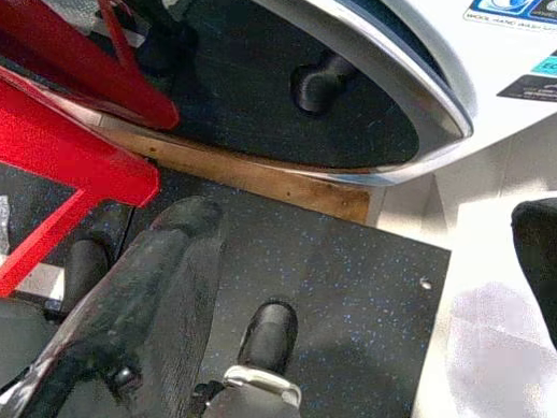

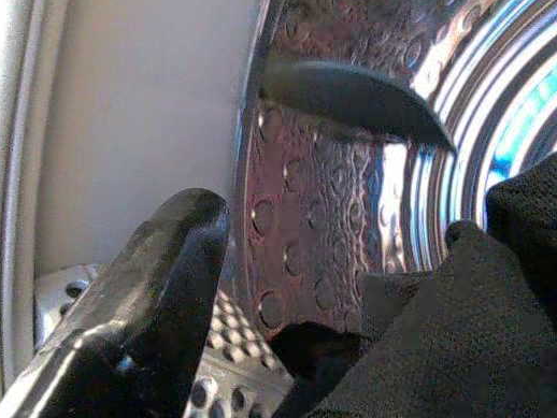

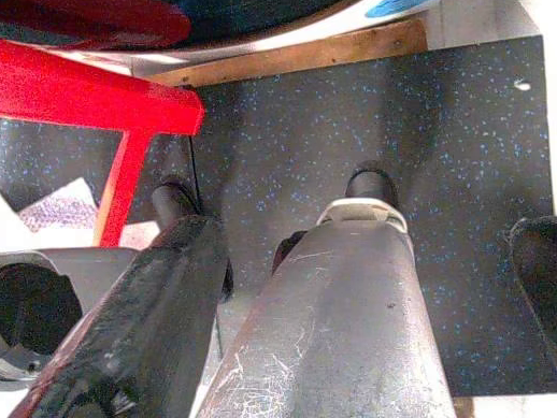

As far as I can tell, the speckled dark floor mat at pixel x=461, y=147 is 55 centimeters from the camera.
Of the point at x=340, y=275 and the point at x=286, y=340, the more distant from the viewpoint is the point at x=340, y=275.
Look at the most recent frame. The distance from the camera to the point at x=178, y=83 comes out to 69 centimeters.
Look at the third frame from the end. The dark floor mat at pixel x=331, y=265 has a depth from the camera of 64 centimeters.
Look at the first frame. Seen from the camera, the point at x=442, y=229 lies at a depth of 72 centimeters.
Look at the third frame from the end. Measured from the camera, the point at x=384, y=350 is 64 centimeters away.
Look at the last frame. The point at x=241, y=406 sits 10 centimeters from the camera.
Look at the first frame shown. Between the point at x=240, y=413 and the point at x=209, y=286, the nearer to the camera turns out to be the point at x=209, y=286.
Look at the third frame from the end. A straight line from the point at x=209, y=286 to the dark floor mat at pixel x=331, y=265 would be 57 centimeters long.
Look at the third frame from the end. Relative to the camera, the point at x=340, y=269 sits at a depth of 64 centimeters.
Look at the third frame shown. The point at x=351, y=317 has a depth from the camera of 12 centimeters.
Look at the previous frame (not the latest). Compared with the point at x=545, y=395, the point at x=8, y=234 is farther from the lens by 5 centimeters.
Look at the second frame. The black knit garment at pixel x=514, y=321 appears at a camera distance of 7 centimeters.
